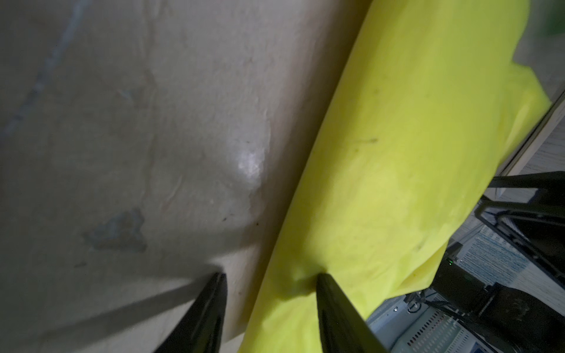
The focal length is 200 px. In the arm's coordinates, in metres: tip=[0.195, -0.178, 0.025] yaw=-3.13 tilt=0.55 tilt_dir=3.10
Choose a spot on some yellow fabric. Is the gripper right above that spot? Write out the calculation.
Yellow fabric: pixel (434, 107)
Going straight down, the gripper lands at: (277, 284)
Offset right in the image ≈ 0.064 m
Offset up in the image ≈ 0.074 m
Image right, in the arm's axes = (cos(yaw), sin(yaw)) = (cos(-3.13), sin(-3.13)) = (-1.000, -0.012)
Image up, in the arm's axes = (-sin(yaw), cos(yaw)) = (0.012, -1.000)
Move = offset right × image right + offset up × image up = 0.064 × (-1.000, -0.012) + 0.074 × (0.012, -1.000) = (-0.063, -0.075) m
Goal = tip + move = (0.195, -0.178) + (-0.063, -0.075) = (0.132, -0.253) m
Distance to move = √((-0.063)² + (-0.075)²) = 0.098 m
Lined up (within 0.02 m)? 0.098 ≥ 0.02, so no
